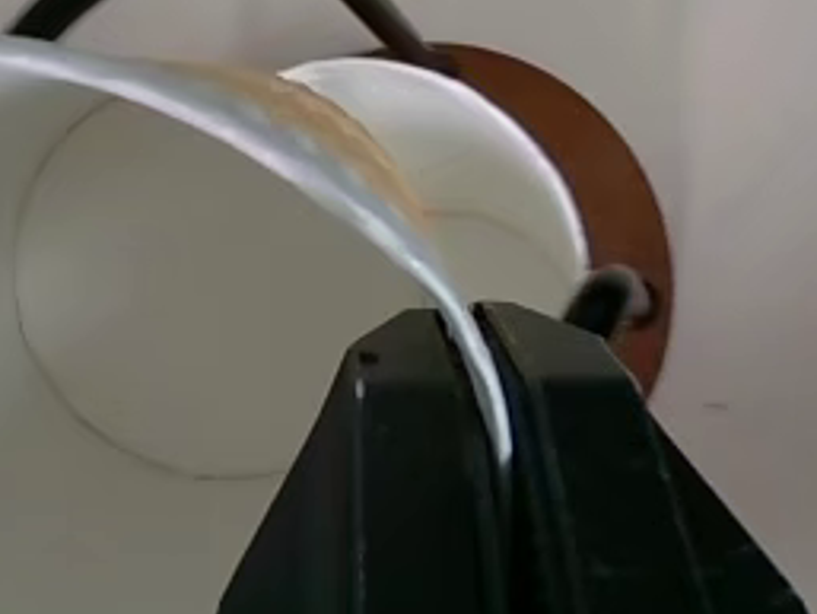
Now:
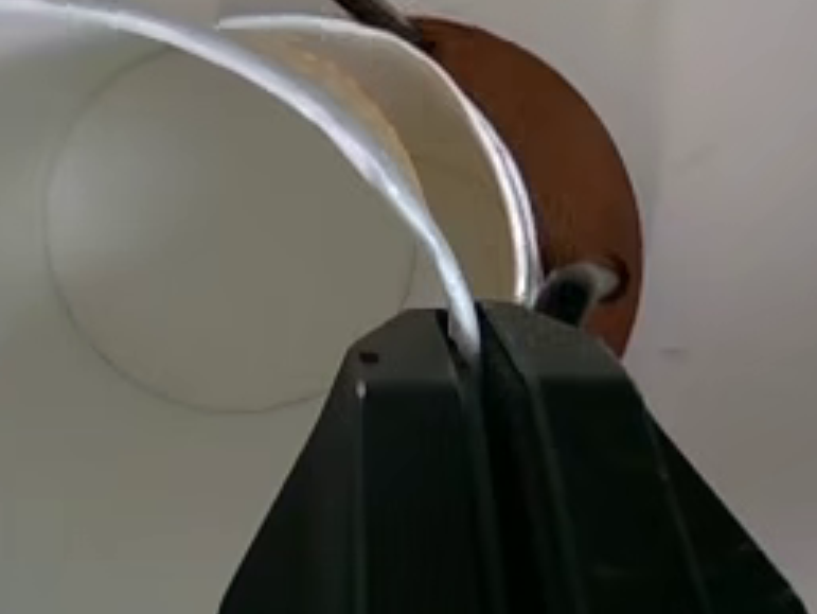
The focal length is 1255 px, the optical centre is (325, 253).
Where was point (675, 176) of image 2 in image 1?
[704, 200]
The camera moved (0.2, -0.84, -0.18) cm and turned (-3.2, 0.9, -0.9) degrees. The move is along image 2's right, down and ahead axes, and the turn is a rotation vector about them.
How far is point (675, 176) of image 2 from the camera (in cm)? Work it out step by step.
Match in image 1: (704, 200)
Lens distortion: small
Without the rotation = (704, 200) rotated by (3.2, -0.9, 0.9) degrees = (685, 136)
Shift in y = 136 - 176 = -40 px
Pixels from centre = 136 - 253 = -117 px
Depth = (focal length * move down - pixels from centre * move ahead) / shift = (1255 * (-0.84) - (-117) * (-0.18)) / (-40) = (-1054.2 - 21.06) / (-40) = -1075.26 / (-40) = 26.9 cm
